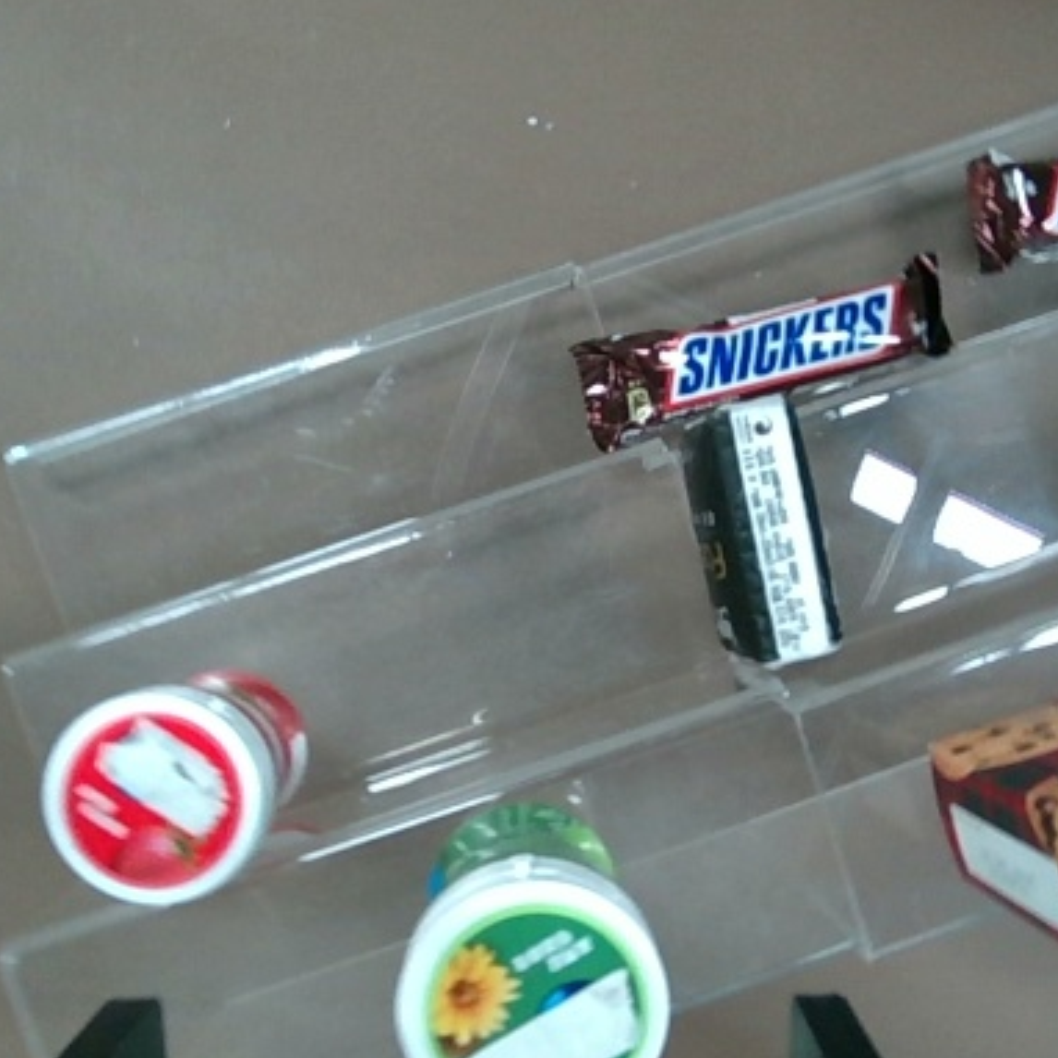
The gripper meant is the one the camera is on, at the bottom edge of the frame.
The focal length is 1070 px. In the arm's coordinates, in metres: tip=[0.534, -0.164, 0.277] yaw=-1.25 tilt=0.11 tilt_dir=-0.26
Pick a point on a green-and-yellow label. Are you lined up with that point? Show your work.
Green-and-yellow label: pixel (530, 987)
Where the gripper would land: (485, 898)
Gap right in the image ≈ 0.008 m
Gap up in the image ≈ -0.017 m
Image right, in the arm's axes = (cos(yaw), sin(yaw)) = (cos(-1.25), sin(-1.25)) = (0.315, -0.949)
Image up, in the arm's axes = (-sin(yaw), cos(yaw)) = (0.949, 0.315)
Move = gap right × image right + gap up × image up = 0.008 × (0.315, -0.949) + (-0.017) × (0.949, 0.315) = (-0.014, -0.013) m
Goal = tip + move = (0.534, -0.164) + (-0.014, -0.013) = (0.520, -0.177) m
Distance to move = √((-0.014)² + (-0.013)²) = 0.019 m
Lined up (within 0.02 m)? 0.019 < 0.02, so yes
